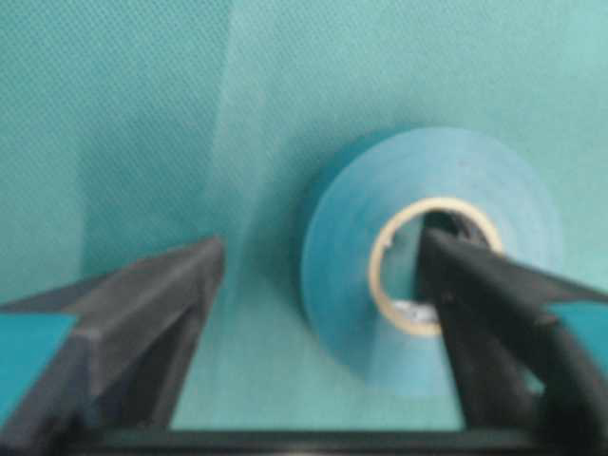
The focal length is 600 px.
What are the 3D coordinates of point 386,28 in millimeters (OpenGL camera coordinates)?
(25, 53, -163)

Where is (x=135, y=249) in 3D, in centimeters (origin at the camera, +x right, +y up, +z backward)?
(-4.2, -0.7, -16.1)

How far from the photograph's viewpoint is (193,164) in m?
0.16

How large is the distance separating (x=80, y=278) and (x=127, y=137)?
3.9cm

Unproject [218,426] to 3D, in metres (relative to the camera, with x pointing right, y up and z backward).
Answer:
(-0.021, -0.058, -0.173)

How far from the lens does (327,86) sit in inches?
6.40

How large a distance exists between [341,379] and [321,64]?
0.09 metres

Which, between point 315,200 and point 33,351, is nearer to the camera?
point 33,351

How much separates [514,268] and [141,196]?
0.10m

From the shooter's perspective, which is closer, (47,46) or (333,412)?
(47,46)

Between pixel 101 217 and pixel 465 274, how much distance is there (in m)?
0.10

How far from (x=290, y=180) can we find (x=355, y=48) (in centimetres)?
3.9

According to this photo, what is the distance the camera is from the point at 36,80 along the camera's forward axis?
148 mm

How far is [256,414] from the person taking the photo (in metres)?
0.18

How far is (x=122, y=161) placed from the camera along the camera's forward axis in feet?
0.51

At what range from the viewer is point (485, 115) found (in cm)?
17.3

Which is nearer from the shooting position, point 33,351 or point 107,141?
point 33,351

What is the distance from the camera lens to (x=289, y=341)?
174 millimetres

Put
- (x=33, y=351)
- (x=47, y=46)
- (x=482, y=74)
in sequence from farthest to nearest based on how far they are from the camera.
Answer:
(x=482, y=74), (x=47, y=46), (x=33, y=351)

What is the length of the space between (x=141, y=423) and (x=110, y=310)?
0.077ft

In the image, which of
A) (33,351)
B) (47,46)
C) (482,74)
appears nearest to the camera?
(33,351)

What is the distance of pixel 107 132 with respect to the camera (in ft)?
0.50

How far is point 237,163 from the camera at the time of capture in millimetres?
162
